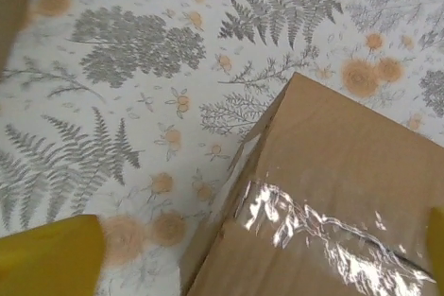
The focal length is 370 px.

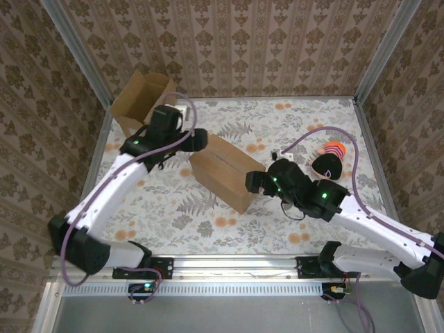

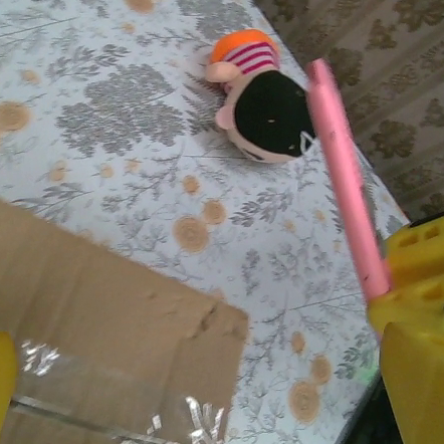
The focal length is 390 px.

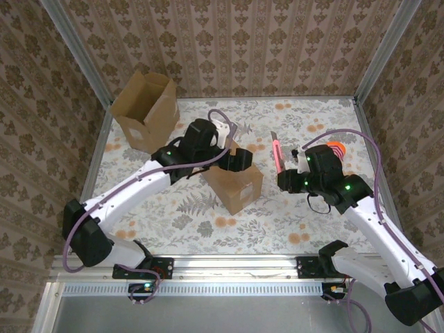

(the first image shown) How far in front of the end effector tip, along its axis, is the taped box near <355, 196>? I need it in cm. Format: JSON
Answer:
{"value_cm": 8.1}
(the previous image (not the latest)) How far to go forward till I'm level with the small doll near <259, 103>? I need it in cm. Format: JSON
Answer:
{"value_cm": 34.4}
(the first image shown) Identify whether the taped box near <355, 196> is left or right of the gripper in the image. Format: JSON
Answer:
{"value": "right"}
